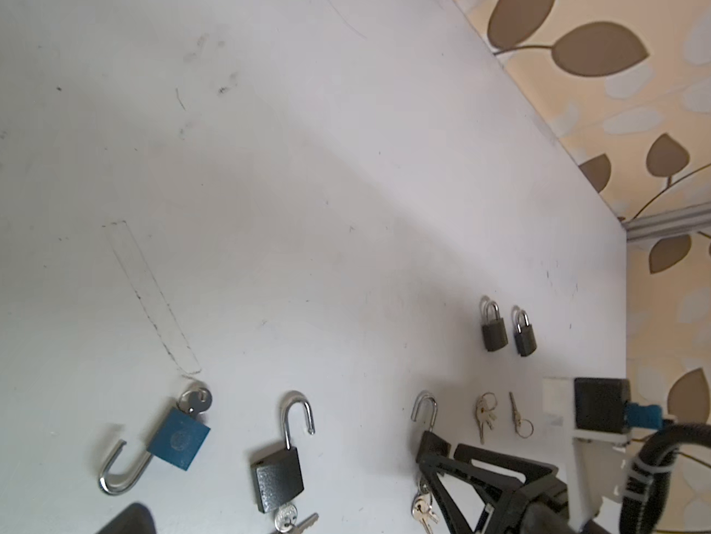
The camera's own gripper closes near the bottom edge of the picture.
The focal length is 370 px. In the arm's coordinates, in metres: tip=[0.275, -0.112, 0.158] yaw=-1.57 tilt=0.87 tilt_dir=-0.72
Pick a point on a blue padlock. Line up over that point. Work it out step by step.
Blue padlock: at (178, 439)
Where the gripper would land: (179, 448)
Gap right in the image: about -0.001 m
Gap up in the image: about 0.005 m
Image right, in the arm's axes = (cos(yaw), sin(yaw)) = (cos(-1.57), sin(-1.57)) = (0.001, -1.000)
Image up, in the arm's axes = (-sin(yaw), cos(yaw)) = (1.000, 0.001)
Move = gap right * image right + gap up * image up = -0.001 * (0.001, -1.000) + 0.005 * (1.000, 0.001) = (0.005, 0.001) m
New position = tip + move = (0.275, -0.112) + (0.005, 0.001) = (0.280, -0.111) m
Distance to move = sqrt(0.005^2 + 0.001^2) = 0.005 m
Lined up before moving (within 0.02 m)? 0.005 < 0.02, so yes
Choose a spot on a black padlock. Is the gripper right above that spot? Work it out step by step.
Black padlock: at (522, 330)
Where the gripper would land: (179, 448)
Gap right in the image: about 0.388 m
Gap up in the image: about 0.089 m
Image right, in the arm's axes = (cos(yaw), sin(yaw)) = (cos(-1.57), sin(-1.57)) = (0.001, -1.000)
Image up, in the arm's axes = (-sin(yaw), cos(yaw)) = (1.000, 0.001)
Move = gap right * image right + gap up * image up = 0.388 * (0.001, -1.000) + 0.089 * (1.000, 0.001) = (0.089, -0.388) m
New position = tip + move = (0.275, -0.112) + (0.089, -0.388) = (0.364, -0.500) m
Distance to move = sqrt(0.089^2 + (-0.388)^2) = 0.398 m
Lined up (within 0.02 m)? 0.398 >= 0.02, so no
